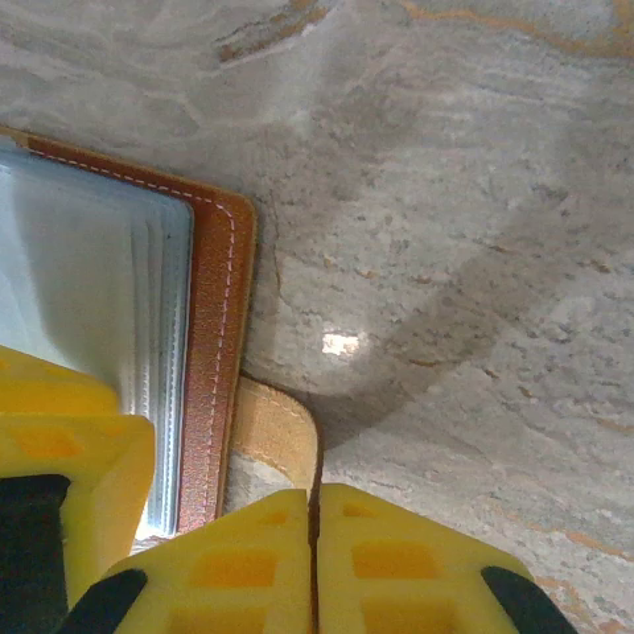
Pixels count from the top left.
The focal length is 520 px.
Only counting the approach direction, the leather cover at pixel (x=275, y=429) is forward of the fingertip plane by 2.7 centimetres.
